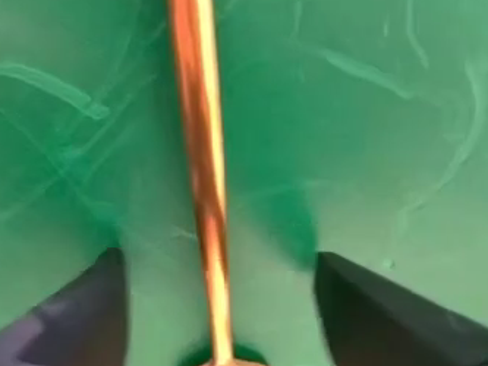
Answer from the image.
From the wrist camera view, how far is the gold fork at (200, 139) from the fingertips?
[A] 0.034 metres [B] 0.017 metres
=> [A] 0.034 metres
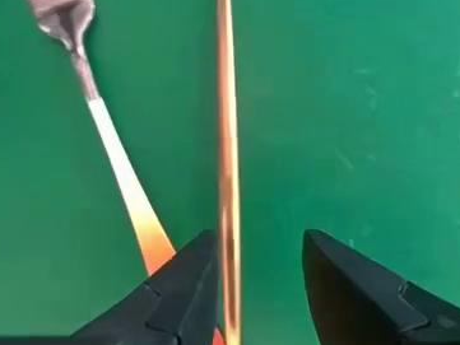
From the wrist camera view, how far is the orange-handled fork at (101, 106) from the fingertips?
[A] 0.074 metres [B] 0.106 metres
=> [A] 0.074 metres
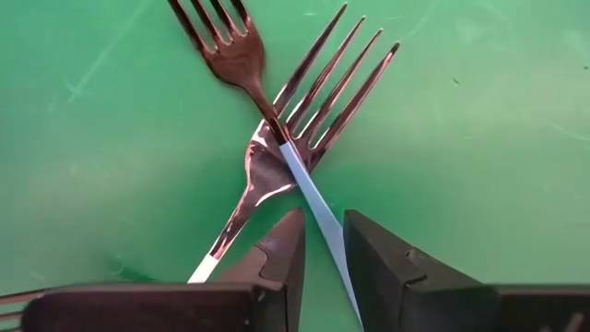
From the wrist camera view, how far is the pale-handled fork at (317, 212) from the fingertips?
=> 0.008 metres.
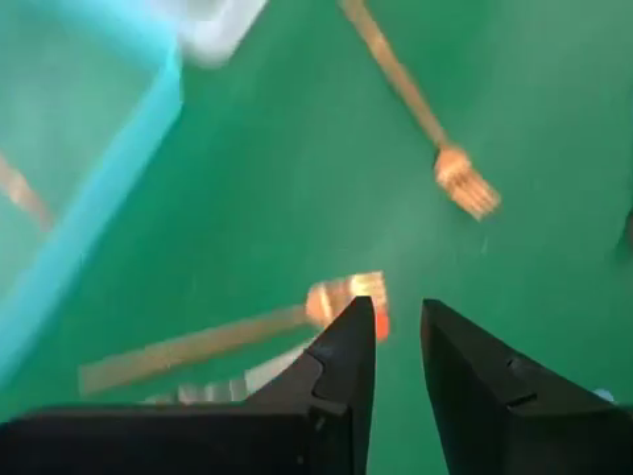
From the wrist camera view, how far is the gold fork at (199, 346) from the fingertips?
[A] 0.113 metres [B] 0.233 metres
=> [B] 0.233 metres
